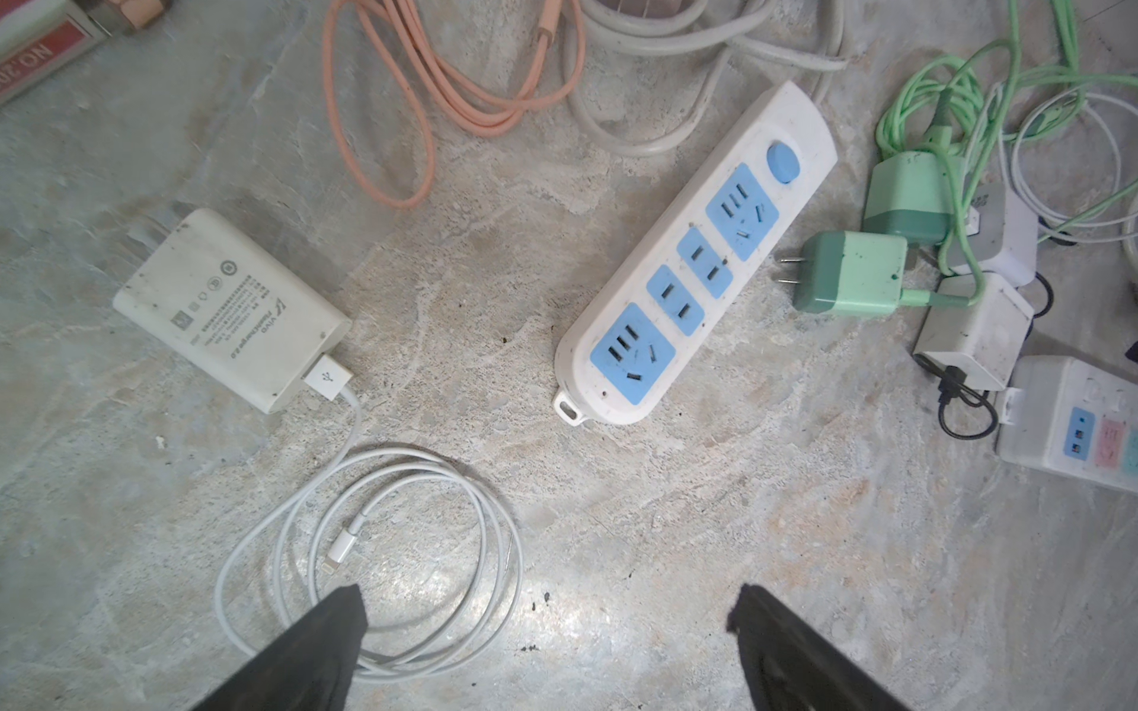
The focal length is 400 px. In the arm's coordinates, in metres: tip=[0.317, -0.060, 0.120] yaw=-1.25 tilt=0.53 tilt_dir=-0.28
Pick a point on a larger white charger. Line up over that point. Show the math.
Larger white charger: at (229, 309)
Spot straight below the gripper: (484, 471)
Error right in the image ≈ -0.096 m
Error up in the image ≈ 0.070 m
Image right, in the arm's axes = (cos(yaw), sin(yaw)) = (cos(-1.25), sin(-1.25)) = (0.315, -0.949)
Image up, in the arm's axes = (-sin(yaw), cos(yaw)) = (0.949, 0.315)
Move = error right × image right + error up × image up = -0.096 × (0.315, -0.949) + 0.070 × (0.949, 0.315) = (0.036, 0.113) m
Goal = tip + move = (0.317, -0.060) + (0.036, 0.113) = (0.353, 0.053) m
Length of the move = √(0.036² + 0.113²) = 0.119 m
Lined up before the move (within 0.02 m)? 0.119 ≥ 0.02, so no
